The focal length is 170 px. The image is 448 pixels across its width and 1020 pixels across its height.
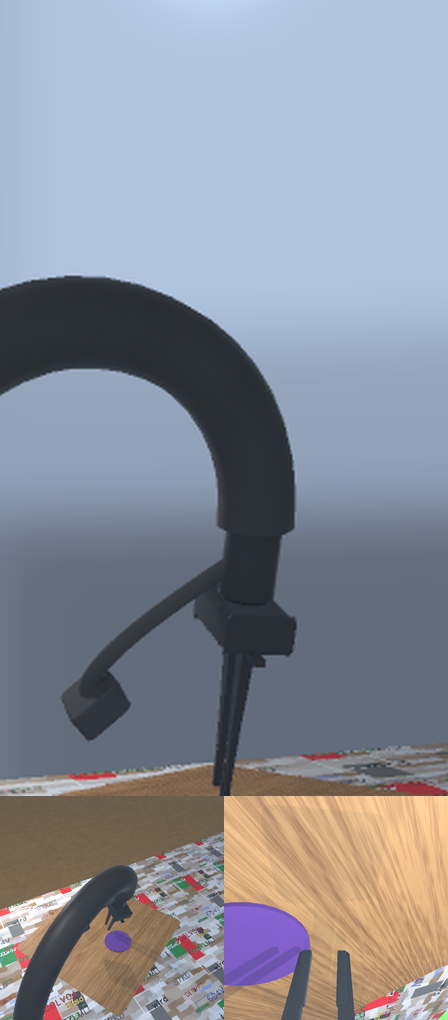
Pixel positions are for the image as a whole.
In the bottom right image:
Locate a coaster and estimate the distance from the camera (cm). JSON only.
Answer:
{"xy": [245, 943], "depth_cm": 12.1}

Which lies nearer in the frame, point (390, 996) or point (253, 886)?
point (253, 886)

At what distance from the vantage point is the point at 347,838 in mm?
95

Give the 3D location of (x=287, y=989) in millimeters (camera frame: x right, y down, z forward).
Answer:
(-52, 88, 182)

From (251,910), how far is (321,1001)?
170 mm

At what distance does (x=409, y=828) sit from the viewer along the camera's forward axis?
9.9cm

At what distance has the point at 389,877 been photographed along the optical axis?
11.9 cm

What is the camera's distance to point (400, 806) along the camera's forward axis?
0.09m

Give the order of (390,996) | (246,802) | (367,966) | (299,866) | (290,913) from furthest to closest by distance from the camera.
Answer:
1. (390,996)
2. (367,966)
3. (290,913)
4. (299,866)
5. (246,802)

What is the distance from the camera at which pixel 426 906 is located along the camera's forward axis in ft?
0.49

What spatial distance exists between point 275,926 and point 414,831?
0.11m

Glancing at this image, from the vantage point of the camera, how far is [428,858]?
116mm

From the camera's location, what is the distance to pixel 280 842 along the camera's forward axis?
0.289ft

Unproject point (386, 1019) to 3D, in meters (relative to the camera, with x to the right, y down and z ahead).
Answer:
(0.108, 0.241, 0.360)

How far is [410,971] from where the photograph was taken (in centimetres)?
22.9

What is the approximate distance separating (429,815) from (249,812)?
9.6 centimetres

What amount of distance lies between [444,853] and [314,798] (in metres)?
0.10

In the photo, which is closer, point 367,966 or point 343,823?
point 343,823
